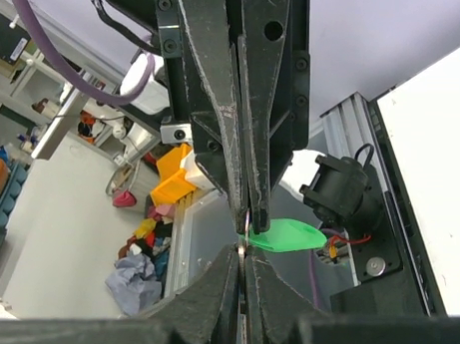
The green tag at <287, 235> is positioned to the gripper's right.
